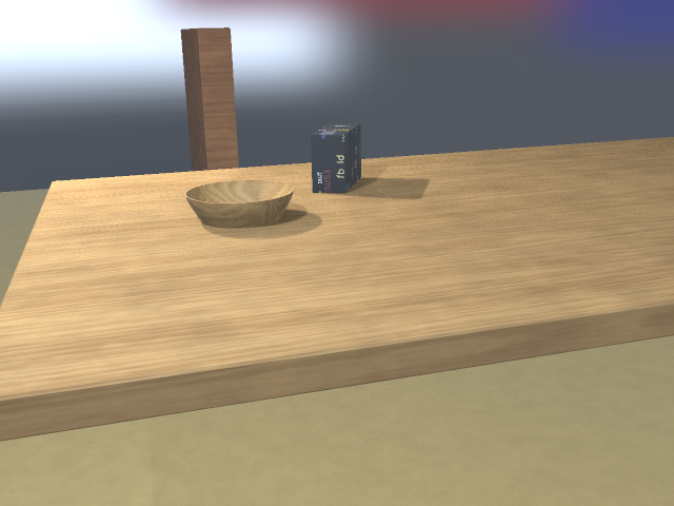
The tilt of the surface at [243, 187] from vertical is 23°.
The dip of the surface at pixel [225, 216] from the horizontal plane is 61°.
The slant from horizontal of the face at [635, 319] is 90°.
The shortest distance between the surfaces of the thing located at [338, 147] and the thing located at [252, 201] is 9 centimeters.
